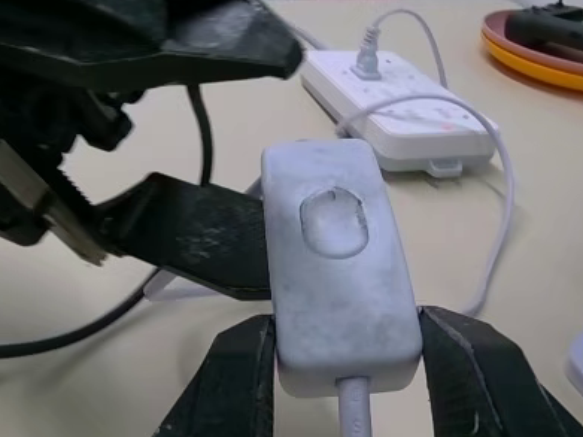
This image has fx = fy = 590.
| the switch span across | 2.4 cm. |
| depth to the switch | 10.3 cm. |
